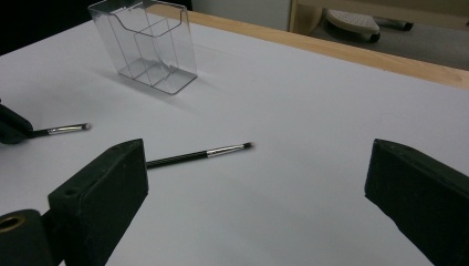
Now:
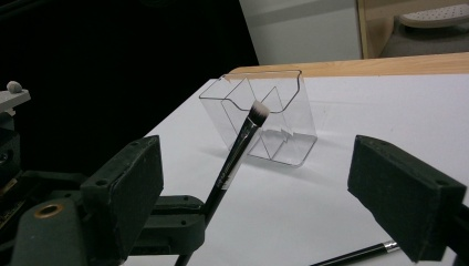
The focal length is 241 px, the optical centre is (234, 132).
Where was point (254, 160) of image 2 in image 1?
[138, 85]
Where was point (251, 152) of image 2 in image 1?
[137, 78]
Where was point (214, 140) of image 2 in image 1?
[106, 62]
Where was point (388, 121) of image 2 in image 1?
[254, 74]
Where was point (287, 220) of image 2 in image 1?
[146, 131]
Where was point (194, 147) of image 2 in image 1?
[83, 65]
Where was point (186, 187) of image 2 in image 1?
[64, 98]
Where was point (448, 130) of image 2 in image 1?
[287, 87]
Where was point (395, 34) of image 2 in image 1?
[319, 26]
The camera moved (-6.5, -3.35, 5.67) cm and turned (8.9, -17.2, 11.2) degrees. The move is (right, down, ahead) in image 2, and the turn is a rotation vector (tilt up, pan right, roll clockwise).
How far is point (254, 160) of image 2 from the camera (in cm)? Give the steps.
Match in image 1: (138, 85)
Lens distortion: small
With the camera's turn undone = (138, 85) rotated by (-8.9, 17.2, -11.2) degrees = (212, 136)
Disparity in x = 212 - 254 = -42 px
Pixels from centre = 212 - 234 = -22 px
Depth = (focal length * move right - pixels from centre * move ahead) / disparity = (241 * (-6.5) - (-22) * 5.67) / (-42) = (-1566.5 - (-124.74)) / (-42) = -1441.76 / (-42) = 34.3 cm
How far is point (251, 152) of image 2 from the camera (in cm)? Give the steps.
Match in image 1: (137, 78)
Lens distortion: small
With the camera's turn undone = (137, 78) rotated by (-8.9, 17.2, -11.2) degrees = (210, 130)
Disparity in x = 210 - 251 = -41 px
Pixels from centre = 210 - 234 = -24 px
Depth = (focal length * move right - pixels from centre * move ahead) / disparity = (241 * (-6.5) - (-24) * 5.67) / (-41) = (-1566.5 - (-136.08)) / (-41) = -1430.42 / (-41) = 34.9 cm
